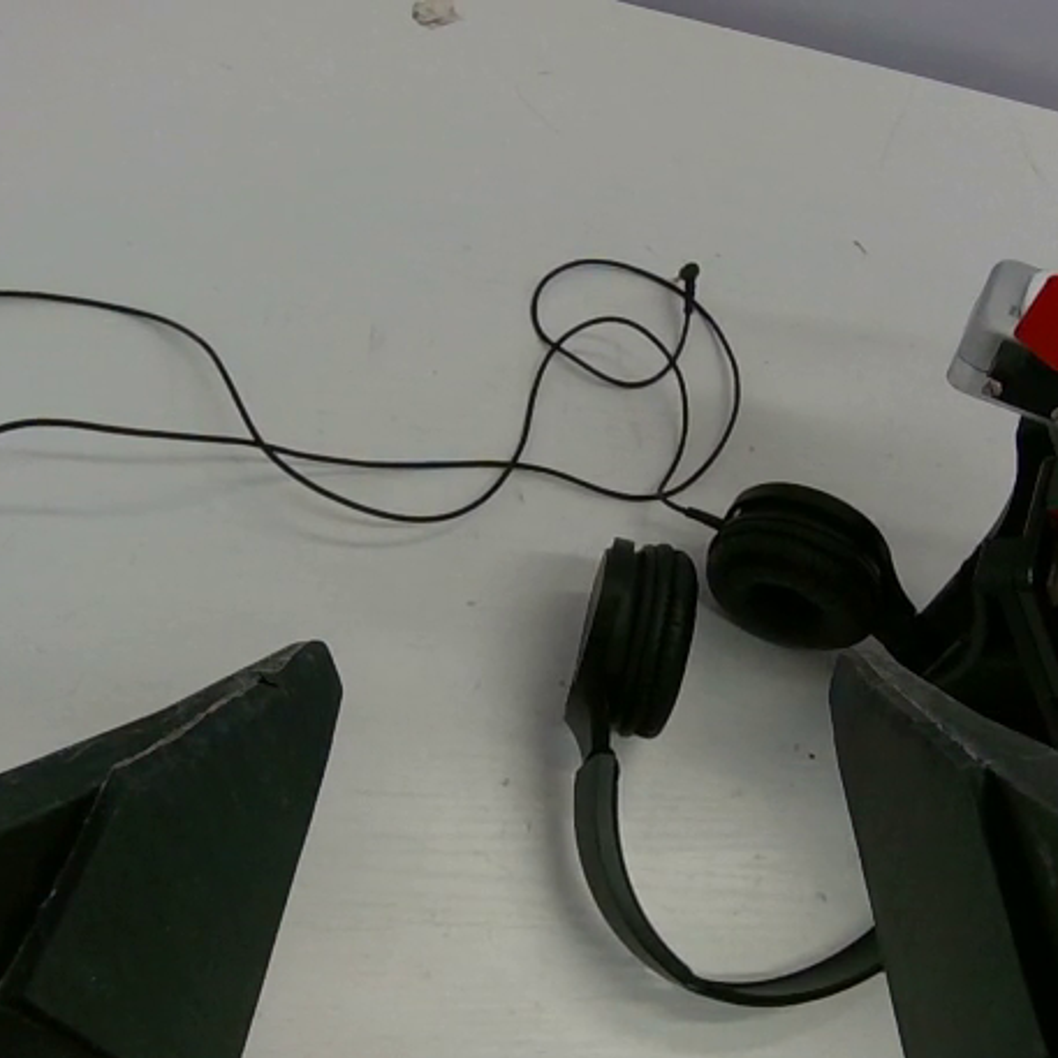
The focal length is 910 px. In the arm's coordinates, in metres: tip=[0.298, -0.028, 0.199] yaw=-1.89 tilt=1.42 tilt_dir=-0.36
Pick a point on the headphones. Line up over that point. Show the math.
Headphones: pixel (635, 672)
Going straight down, the gripper lands at: (450, 880)
Offset right in the image ~ 0.049 m
Offset up in the image ~ 0.057 m
Image right, in the arm's axes = (cos(yaw), sin(yaw)) = (cos(-1.89), sin(-1.89)) = (-0.314, -0.949)
Image up, in the arm's axes = (-sin(yaw), cos(yaw)) = (0.949, -0.314)
Move = offset right * image right + offset up * image up = 0.049 * (-0.314, -0.949) + 0.057 * (0.949, -0.314) = (0.039, -0.064) m
New position = tip + move = (0.298, -0.028) + (0.039, -0.064) = (0.337, -0.092) m
Distance to move = sqrt(0.039**2 + (-0.064)**2) = 0.075 m
Lined up already (within 0.02 m)? 0.075 >= 0.02, so no
